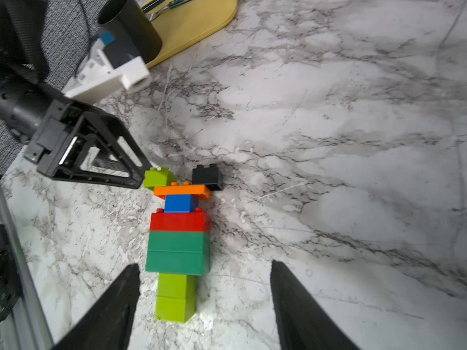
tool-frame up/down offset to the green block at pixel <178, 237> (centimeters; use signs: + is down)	8
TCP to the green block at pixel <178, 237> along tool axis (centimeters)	10
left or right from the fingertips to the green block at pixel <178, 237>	left
